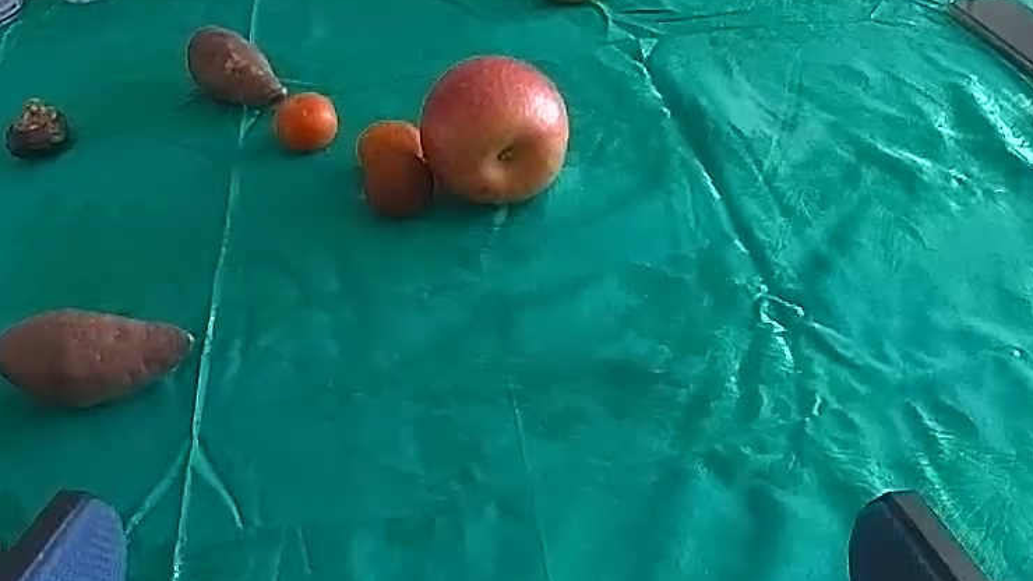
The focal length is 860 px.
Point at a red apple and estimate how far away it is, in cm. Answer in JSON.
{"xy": [496, 124], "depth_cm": 36.6}
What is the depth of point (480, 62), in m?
0.377
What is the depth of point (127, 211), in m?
0.423
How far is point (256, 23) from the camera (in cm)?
59.2
